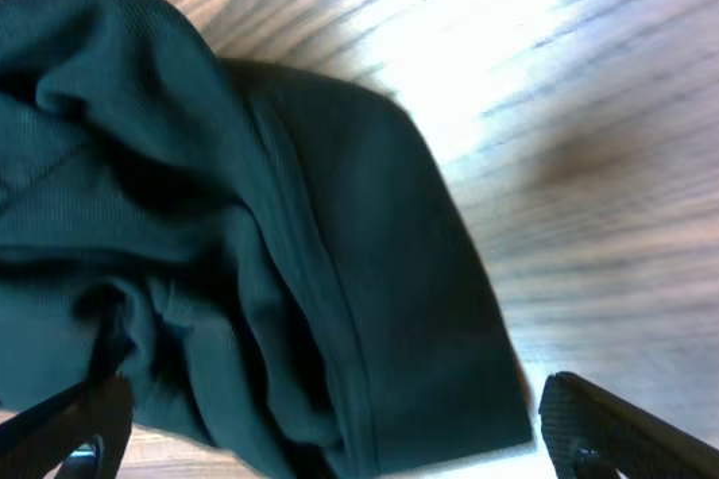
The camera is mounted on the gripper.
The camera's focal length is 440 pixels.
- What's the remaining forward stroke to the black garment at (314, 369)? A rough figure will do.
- Roughly 6 centimetres.
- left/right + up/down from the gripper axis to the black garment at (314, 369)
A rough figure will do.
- 1 centimetre left; 4 centimetres down.
